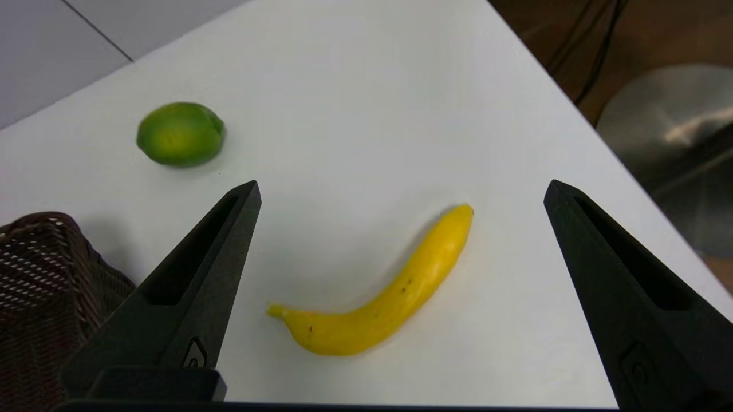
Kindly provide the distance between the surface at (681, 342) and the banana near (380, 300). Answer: 25.1 centimeters
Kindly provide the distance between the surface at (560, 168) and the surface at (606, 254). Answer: 30.0 centimeters
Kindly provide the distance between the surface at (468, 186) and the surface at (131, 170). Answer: 37.5 centimeters
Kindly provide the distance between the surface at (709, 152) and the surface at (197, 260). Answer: 145.7 centimeters
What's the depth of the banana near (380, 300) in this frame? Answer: 31.1 centimeters
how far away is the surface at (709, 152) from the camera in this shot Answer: 109.1 centimeters
